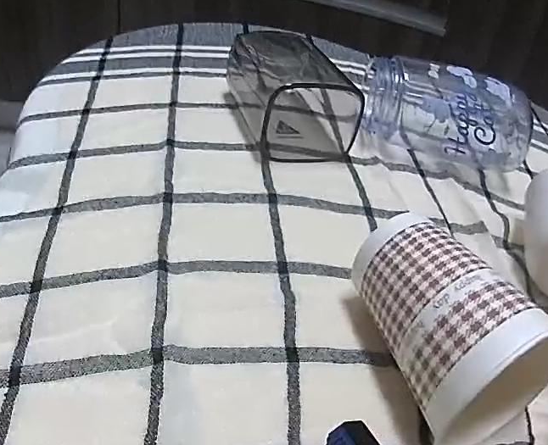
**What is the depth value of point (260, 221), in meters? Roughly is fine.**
0.29 m

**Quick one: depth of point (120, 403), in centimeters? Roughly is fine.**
19 cm

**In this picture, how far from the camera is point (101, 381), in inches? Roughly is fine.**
8 in

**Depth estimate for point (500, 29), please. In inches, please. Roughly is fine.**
34 in

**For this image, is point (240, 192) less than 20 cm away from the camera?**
No

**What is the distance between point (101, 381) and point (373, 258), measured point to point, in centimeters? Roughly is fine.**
13 cm

